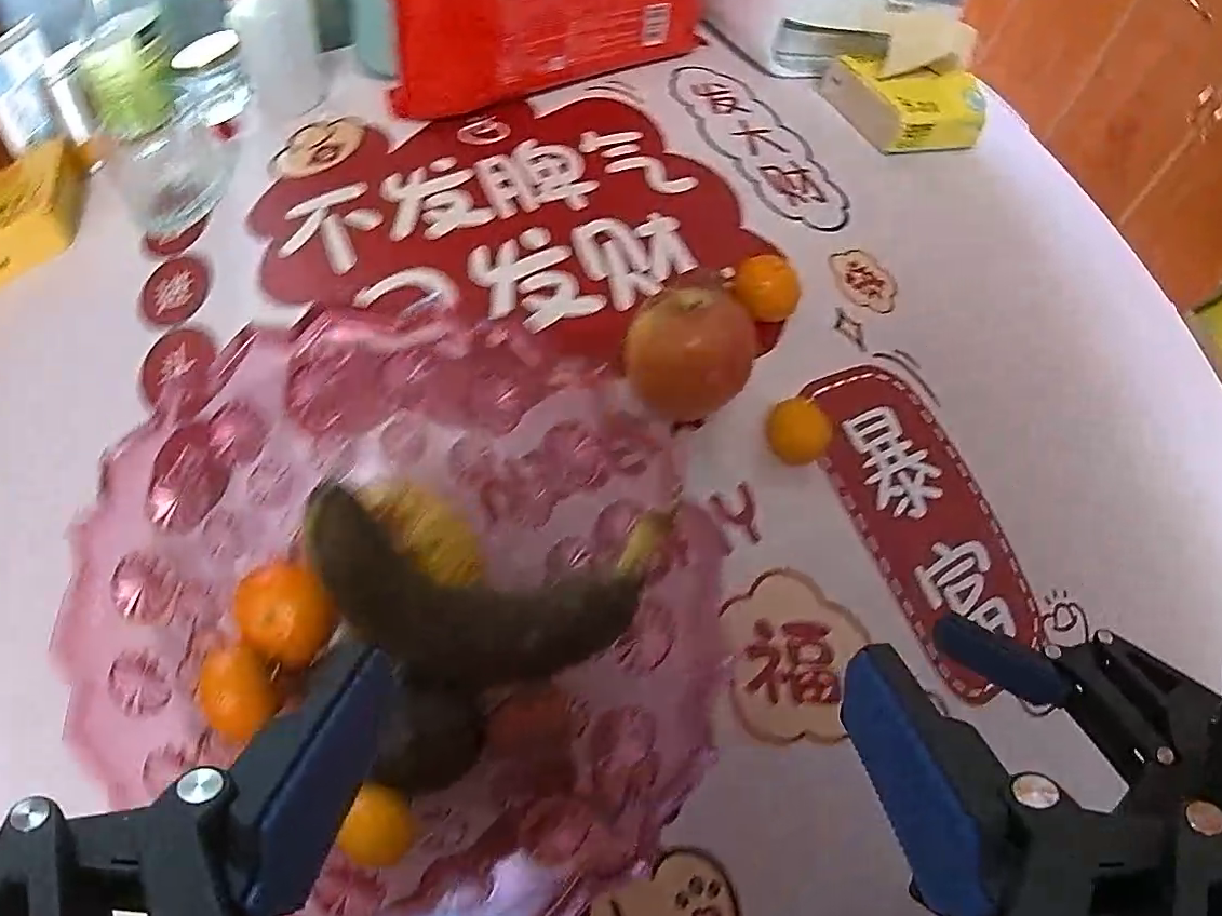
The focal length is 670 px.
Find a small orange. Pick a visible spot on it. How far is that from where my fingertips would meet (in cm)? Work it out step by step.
Where the fingertips would meet: at (609, 650), depth ≈ 13.1 cm
Small orange: at (767, 282), depth ≈ 36.7 cm
Forward = object depth - fingertip depth = 36.7 - 13.1 = 23.6 cm
Right of the fingertips ≈ 9.1 cm
Down from the fingertips ≈ -14.8 cm
Total distance = √(forward² + right² + down²) = √(23.6² + 9.1² + (-14.8)²) = 29.3 cm
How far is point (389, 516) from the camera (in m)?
0.246
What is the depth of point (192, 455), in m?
0.259
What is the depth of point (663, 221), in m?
0.420
